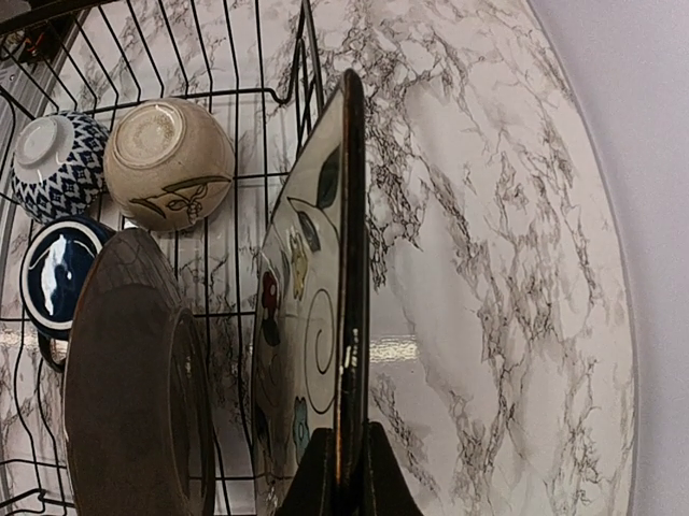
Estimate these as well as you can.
**Question:** What distance separates the spot at pixel <593, 67> from the camera?
**Answer:** around 398 mm

**Question:** What depth does the camera see the spot at pixel <519, 18> at?
**Answer:** around 463 mm

**Question:** Give the depth of the spot at pixel <584, 392> relative to the camera.
**Answer:** around 318 mm

**Question:** Looking at this photo, would you say the spot at pixel <117, 493> is nearer to the camera than the spot at pixel <250, 411>?
**Answer:** yes

**Question:** Compute the depth of the spot at pixel <40, 341> in camera coordinates.
**Answer:** around 207 mm

